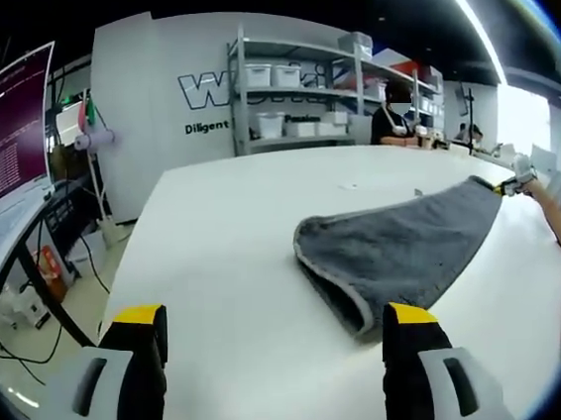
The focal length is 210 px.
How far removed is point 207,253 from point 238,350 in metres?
0.149

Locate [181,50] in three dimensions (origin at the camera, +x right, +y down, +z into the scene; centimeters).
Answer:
(-112.9, -189.3, 172.9)

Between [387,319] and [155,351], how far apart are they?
0.367 feet

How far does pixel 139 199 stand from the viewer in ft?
6.849

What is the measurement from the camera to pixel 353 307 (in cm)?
16.7

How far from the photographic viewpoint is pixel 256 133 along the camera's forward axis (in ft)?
7.433

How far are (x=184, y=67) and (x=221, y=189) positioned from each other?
7.597 feet

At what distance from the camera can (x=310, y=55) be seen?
218.7 cm

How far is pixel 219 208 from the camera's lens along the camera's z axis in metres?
0.391

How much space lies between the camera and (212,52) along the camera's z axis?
1.914m

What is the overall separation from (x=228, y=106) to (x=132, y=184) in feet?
4.826

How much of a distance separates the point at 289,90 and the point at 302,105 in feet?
2.753

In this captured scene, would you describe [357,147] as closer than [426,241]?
No

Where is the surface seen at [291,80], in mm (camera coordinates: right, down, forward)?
(127, -1343, 1890)

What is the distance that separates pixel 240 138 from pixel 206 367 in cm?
247.9

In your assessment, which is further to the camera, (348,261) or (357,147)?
(357,147)

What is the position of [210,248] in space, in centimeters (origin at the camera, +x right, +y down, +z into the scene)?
(-9.4, 5.1, 27.0)

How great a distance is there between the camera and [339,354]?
128mm

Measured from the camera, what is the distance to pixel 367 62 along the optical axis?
2161mm

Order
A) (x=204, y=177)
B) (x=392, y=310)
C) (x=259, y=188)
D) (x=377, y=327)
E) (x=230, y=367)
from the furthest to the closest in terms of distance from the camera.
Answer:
(x=204, y=177) → (x=259, y=188) → (x=377, y=327) → (x=230, y=367) → (x=392, y=310)

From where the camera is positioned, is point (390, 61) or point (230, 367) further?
point (390, 61)

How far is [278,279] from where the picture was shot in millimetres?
211

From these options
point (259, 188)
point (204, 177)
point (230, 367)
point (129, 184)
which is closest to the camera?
point (230, 367)
